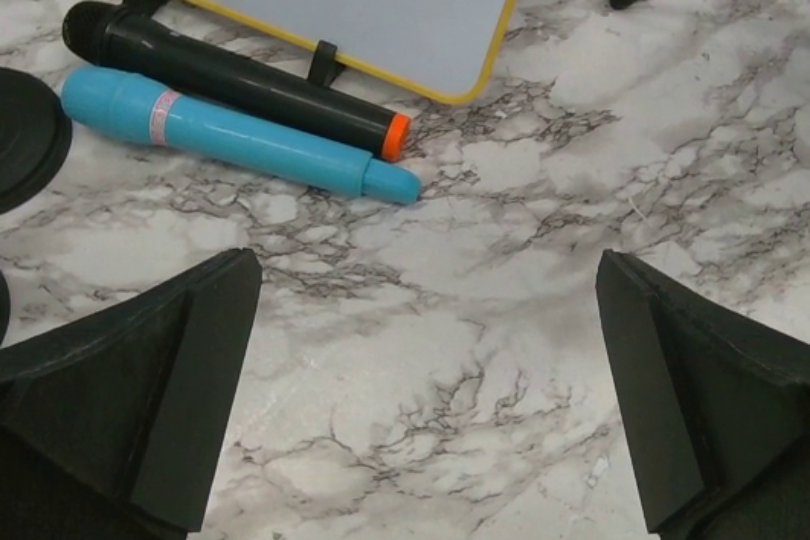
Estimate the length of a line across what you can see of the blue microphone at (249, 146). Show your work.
True size ~ 23.4 cm
Opposite edges: (64, 84), (414, 201)
Size in the image = sqrt((414 - 64)**2 + (201 - 84)**2) = 369 px
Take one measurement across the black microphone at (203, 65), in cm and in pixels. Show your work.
True size ~ 24.0 cm
Opposite edges: (64, 20), (406, 132)
Size in the image = sqrt((406 - 64)**2 + (132 - 20)**2) = 360 px
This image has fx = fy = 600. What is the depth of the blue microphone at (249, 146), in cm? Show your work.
Depth = focal length * true size / size in the image = 600 * 23.4 / 369 = 38.0 cm
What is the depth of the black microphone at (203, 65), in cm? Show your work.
Depth = focal length * true size / size in the image = 600 * 24.0 / 360 = 40.0 cm
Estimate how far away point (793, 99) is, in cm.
47.9
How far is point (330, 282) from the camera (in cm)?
38.0
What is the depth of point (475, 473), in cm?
34.2
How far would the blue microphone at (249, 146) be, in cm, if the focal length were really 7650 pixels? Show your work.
Depth = focal length * true size / size in the image = 7650 * 23.4 / 369 = 485.1 cm
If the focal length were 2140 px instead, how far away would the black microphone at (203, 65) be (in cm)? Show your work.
Depth = focal length * true size / size in the image = 2140 * 24.0 / 360 = 142.7 cm
